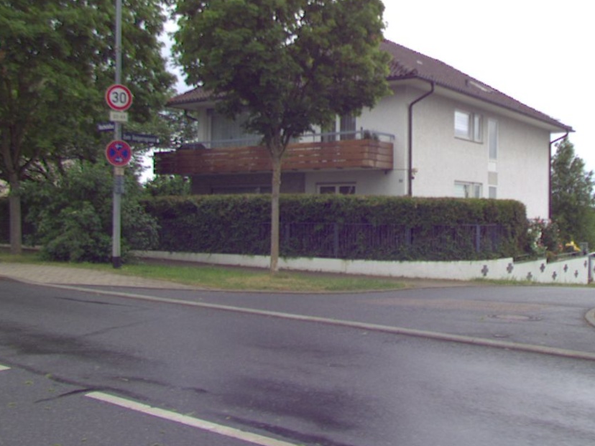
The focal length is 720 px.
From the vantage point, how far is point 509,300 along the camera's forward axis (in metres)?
13.1

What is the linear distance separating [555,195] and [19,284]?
35.2 metres

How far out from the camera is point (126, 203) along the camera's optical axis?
62.8ft

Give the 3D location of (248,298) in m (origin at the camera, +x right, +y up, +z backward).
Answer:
(-0.81, -1.26, -12.62)

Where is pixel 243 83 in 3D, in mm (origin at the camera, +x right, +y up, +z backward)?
(-1076, 2787, -14888)

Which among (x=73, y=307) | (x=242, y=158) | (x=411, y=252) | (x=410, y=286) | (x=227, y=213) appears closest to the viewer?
(x=73, y=307)

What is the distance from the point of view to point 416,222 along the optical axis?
753 inches

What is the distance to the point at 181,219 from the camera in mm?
24269

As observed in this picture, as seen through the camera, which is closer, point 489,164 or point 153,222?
point 153,222

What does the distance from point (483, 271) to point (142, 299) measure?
10.9 m

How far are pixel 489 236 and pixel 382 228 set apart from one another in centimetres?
323

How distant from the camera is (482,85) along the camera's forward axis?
36522mm

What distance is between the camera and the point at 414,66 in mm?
27521

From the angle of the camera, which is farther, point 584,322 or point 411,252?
point 411,252

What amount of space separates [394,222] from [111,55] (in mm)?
11142

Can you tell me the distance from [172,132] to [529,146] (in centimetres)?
1687

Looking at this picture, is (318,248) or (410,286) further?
(318,248)

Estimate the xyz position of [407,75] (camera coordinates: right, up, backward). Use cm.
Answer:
(366, 475, -2323)

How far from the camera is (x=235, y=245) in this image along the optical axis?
22.7m

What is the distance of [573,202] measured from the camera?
41.1 meters

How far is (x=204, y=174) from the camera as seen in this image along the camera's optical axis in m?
28.1

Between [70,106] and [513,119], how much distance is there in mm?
19978

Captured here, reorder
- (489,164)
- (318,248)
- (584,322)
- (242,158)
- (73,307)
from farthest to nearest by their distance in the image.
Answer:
(489,164), (242,158), (318,248), (73,307), (584,322)
